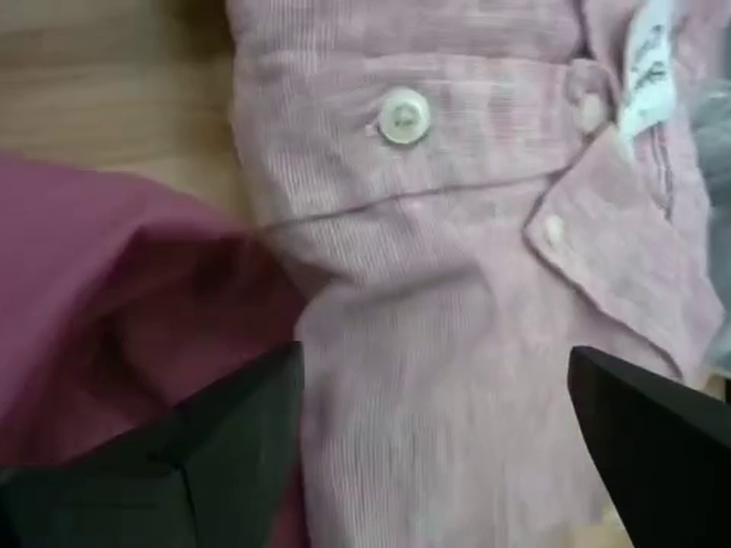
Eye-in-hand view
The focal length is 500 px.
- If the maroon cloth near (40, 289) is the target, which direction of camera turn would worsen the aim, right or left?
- Right.
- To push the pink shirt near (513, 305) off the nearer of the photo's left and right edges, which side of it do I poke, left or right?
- Left.
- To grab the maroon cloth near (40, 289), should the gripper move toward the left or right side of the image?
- Left.
